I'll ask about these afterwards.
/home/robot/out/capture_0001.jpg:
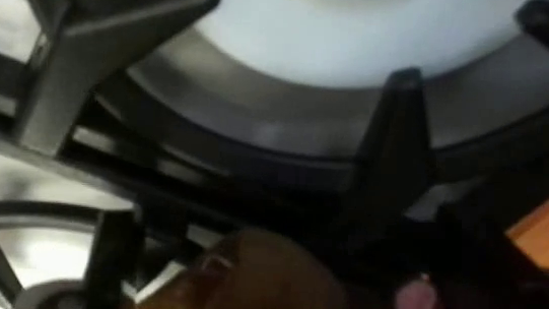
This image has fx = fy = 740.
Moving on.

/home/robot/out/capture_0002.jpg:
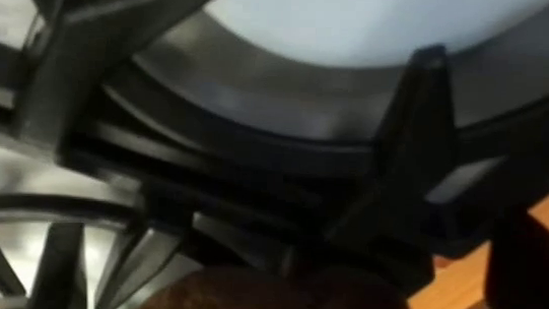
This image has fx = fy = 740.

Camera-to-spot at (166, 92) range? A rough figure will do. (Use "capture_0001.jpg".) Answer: 14 centimeters
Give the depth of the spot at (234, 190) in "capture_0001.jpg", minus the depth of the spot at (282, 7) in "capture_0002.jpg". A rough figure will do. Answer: 3 centimeters
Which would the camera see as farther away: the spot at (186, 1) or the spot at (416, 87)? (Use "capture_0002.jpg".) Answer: the spot at (416, 87)
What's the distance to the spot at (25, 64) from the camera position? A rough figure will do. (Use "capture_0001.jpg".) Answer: 15 centimeters
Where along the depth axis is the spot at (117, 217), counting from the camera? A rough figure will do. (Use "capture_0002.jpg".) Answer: 16 centimeters
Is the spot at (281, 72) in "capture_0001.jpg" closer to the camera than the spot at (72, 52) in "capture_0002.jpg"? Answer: no
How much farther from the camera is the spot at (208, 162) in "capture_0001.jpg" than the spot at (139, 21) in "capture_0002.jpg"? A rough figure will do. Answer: 4 centimeters
